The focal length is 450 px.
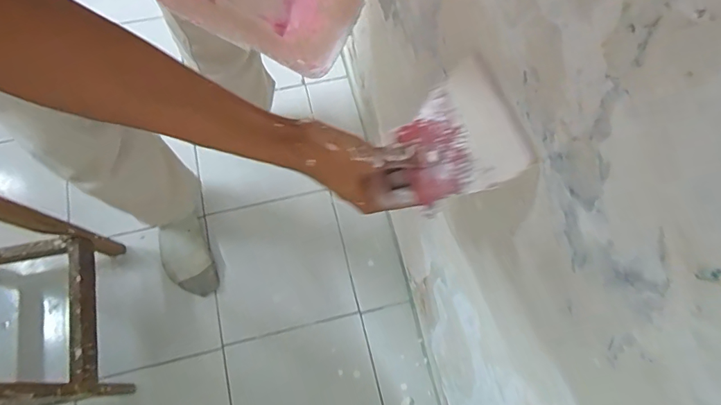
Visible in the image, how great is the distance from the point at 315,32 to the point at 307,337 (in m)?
0.67

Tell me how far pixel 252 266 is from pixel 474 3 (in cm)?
77.6

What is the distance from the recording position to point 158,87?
13.21 inches

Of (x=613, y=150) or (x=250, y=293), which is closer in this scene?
(x=613, y=150)

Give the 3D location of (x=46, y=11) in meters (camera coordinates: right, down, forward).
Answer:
(-0.205, -0.125, 0.293)

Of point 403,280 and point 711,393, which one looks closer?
point 711,393

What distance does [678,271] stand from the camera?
0.24 metres

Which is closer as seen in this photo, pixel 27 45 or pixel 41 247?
pixel 27 45

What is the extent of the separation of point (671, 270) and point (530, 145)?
0.14m

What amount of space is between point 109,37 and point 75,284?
2.140 ft

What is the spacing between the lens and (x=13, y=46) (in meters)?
0.27

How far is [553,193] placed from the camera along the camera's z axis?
335 mm

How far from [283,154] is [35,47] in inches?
7.16

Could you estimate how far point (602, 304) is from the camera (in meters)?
0.31

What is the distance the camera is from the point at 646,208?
25.1 cm

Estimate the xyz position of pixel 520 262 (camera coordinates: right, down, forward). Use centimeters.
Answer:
(15.3, 5.7, 42.7)

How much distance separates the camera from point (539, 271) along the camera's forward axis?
1.285 feet

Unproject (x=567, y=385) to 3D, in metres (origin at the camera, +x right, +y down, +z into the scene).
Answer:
(0.182, 0.161, 0.395)

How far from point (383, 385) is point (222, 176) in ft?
1.92

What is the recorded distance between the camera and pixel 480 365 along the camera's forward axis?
63.8cm

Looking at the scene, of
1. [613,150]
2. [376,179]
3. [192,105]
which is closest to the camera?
[613,150]

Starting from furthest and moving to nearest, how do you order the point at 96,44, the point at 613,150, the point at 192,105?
the point at 192,105 → the point at 96,44 → the point at 613,150

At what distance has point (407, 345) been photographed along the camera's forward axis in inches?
38.38
